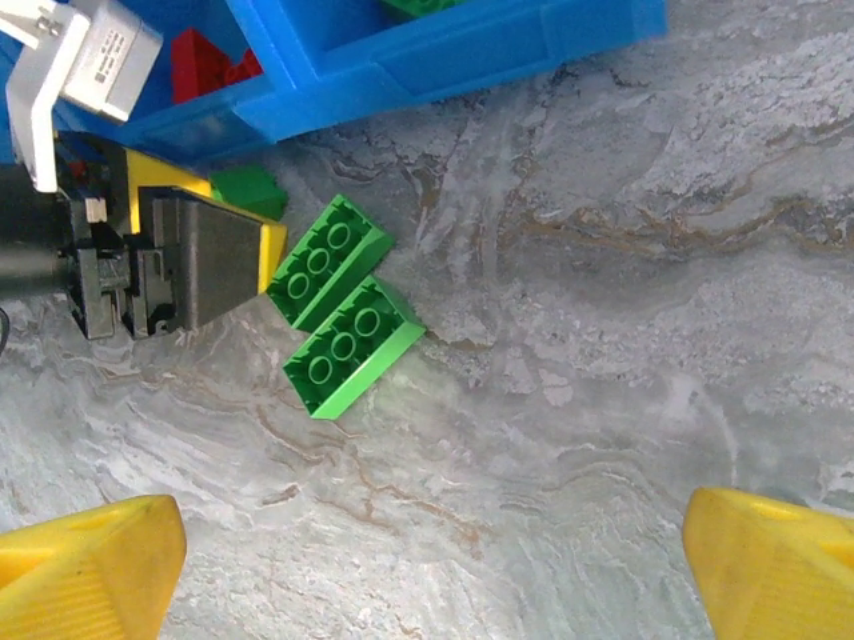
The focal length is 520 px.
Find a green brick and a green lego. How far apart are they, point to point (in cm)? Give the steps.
Green brick: at (247, 187), depth ≈ 28.9 cm
Green lego: at (371, 330), depth ≈ 24.1 cm
Gap across the image ≈ 10.8 cm
Depth gap = 28.9 - 24.1 = 4.8 cm
Straight-line distance = sqrt(gap across the image^2 + depth gap^2) = sqrt(10.8^2 + 4.8^2) = 11.8 cm
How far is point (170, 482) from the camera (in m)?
0.30
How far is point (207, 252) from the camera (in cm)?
22.0
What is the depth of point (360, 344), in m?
0.24
